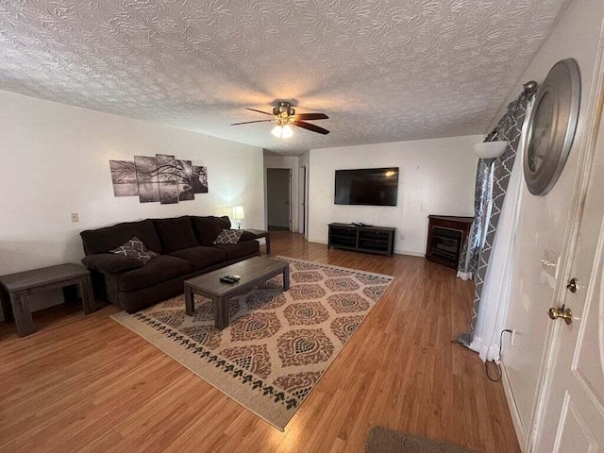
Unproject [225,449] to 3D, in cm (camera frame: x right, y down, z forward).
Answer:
(-41, 119, 128)

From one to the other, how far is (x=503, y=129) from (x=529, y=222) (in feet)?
3.49

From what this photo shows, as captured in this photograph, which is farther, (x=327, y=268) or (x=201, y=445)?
(x=327, y=268)

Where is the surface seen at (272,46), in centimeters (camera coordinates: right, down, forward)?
(-20, -121, 162)

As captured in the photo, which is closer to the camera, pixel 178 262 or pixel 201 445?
pixel 201 445

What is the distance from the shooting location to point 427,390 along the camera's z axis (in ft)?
5.48

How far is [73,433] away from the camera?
4.49ft

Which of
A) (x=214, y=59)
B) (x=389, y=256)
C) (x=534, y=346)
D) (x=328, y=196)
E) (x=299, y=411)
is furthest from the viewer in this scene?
(x=328, y=196)

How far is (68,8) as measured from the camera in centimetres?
128

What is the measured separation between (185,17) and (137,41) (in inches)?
19.1

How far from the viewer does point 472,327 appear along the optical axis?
2.13m

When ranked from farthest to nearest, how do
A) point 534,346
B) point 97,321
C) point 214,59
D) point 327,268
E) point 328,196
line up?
point 328,196 > point 327,268 > point 97,321 > point 214,59 > point 534,346

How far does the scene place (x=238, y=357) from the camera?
1.98 m

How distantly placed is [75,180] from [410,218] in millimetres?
5396

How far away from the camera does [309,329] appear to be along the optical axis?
2.37 m

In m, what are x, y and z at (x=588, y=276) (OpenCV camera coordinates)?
(0.99, 0.17, 0.83)

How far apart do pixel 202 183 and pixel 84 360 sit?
3.08 meters

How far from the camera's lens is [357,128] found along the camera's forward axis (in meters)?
3.82

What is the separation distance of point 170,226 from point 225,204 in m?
1.35

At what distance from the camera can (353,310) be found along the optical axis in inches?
107

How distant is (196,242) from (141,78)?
2413 mm

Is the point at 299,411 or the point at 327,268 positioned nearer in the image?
the point at 299,411

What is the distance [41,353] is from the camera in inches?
79.4
